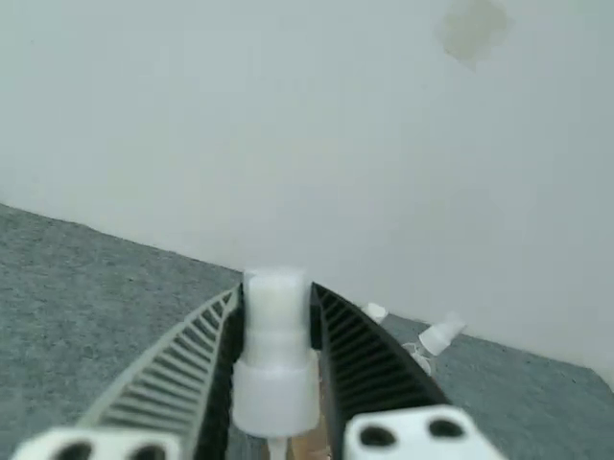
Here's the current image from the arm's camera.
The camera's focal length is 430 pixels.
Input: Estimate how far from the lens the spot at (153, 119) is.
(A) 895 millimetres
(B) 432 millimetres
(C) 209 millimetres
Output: B
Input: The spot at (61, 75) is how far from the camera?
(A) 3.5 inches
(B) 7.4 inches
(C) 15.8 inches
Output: C
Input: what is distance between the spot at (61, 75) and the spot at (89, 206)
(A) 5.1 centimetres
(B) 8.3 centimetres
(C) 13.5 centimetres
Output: C
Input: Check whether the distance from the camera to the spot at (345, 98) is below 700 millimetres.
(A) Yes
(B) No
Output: A
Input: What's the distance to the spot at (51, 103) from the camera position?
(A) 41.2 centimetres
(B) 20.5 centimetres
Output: A
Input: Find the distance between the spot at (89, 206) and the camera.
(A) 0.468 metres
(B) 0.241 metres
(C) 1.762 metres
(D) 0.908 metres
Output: A
